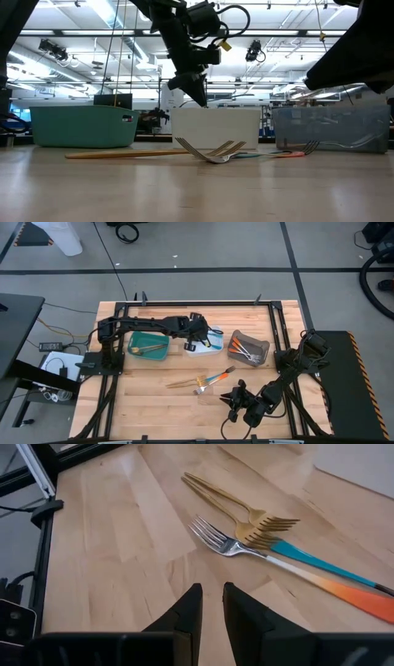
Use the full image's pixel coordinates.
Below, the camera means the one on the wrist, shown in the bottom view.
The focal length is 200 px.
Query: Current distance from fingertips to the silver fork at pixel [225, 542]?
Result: Approx. 12.6 cm
